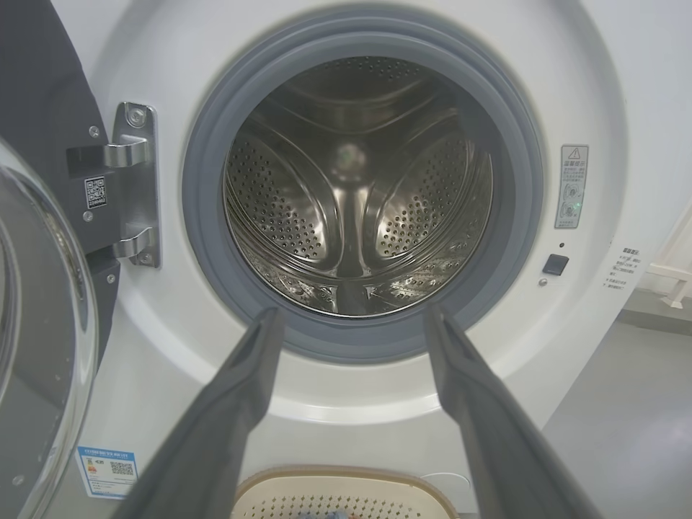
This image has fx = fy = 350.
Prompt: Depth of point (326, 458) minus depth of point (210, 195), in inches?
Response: 6.0

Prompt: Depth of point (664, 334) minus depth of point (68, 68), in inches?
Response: 41.6

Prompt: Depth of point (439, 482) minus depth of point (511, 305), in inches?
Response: 4.5

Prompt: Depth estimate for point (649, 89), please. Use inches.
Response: 10.1

